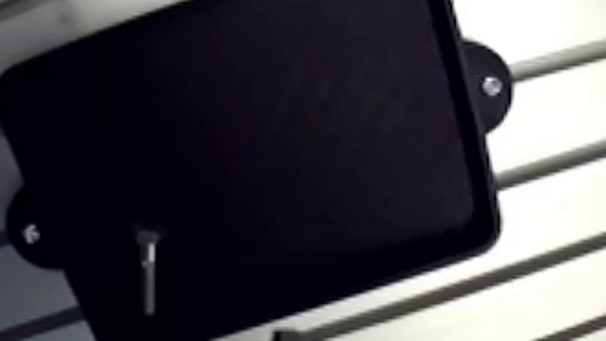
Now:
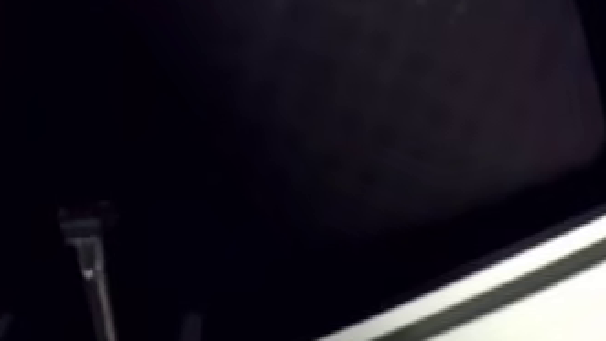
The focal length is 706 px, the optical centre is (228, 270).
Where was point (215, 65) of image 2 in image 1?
[236, 148]
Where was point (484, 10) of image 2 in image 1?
[399, 129]
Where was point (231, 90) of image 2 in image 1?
[243, 164]
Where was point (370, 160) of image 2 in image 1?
[321, 213]
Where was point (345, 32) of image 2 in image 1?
[314, 136]
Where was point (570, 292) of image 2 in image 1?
[447, 310]
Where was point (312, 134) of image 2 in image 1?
[288, 195]
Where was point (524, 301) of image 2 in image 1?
[415, 313]
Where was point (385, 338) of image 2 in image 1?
[322, 328]
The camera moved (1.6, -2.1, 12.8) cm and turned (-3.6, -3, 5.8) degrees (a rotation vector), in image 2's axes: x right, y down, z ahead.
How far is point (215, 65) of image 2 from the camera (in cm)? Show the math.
Match in image 1: (236, 148)
Lens distortion: too large to triangulate
Depth by eye ≈ 17.9 cm
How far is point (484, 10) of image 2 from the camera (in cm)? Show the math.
Match in image 1: (399, 129)
Lens distortion: too large to triangulate
Depth by eye ≈ 17.1 cm
